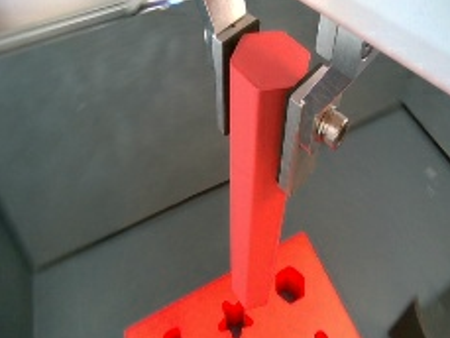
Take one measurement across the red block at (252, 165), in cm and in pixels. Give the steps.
Physical span: about 14.1 cm
Edge pixels: (233, 287), (274, 33)
Span in pixels = sqrt((274 - 233)^2 + (287 - 33)^2) = 257 px
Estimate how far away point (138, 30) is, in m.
0.42
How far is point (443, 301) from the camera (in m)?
0.39
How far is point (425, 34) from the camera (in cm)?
6.6
